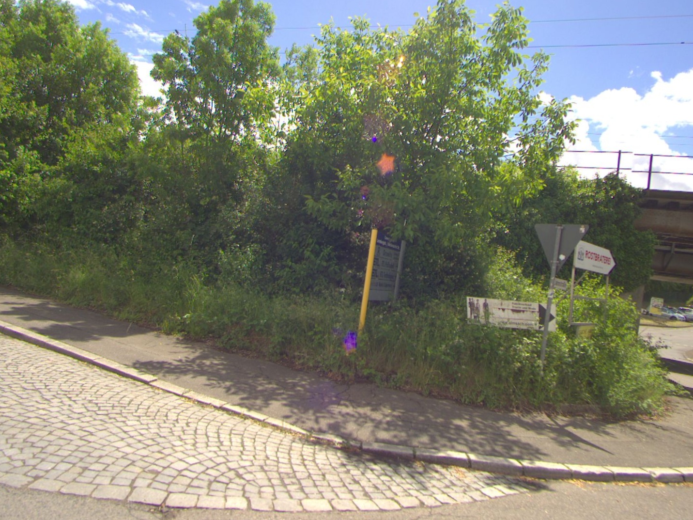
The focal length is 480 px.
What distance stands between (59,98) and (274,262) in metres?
9.13

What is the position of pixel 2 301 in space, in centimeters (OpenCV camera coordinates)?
(-617, 72, 862)

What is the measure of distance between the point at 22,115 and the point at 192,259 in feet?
25.1

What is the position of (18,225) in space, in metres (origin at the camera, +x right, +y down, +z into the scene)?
(-7.96, -0.80, 11.64)

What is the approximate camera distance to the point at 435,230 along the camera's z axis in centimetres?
869

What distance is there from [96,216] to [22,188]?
2017mm

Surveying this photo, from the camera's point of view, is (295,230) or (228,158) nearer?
(295,230)

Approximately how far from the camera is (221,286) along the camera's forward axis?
8907 mm

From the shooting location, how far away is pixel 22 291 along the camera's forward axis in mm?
9849

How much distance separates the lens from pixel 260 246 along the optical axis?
31.1 ft

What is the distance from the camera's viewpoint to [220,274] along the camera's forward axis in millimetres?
10301

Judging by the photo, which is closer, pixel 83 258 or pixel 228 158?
pixel 83 258

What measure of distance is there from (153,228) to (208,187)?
1621 mm

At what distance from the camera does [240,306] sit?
319 inches

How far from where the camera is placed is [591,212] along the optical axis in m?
14.1

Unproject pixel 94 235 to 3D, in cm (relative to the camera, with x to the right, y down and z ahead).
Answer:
(-578, -53, 1100)

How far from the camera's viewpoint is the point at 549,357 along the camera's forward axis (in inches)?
293

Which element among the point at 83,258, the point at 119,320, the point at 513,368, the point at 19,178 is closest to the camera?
the point at 513,368

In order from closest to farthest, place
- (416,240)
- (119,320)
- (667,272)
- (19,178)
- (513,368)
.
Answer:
(513,368) < (119,320) < (416,240) < (19,178) < (667,272)

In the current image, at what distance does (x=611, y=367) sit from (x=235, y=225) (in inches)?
296

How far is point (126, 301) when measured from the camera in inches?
360

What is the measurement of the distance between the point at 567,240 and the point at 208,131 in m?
8.60

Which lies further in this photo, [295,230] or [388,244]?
[295,230]
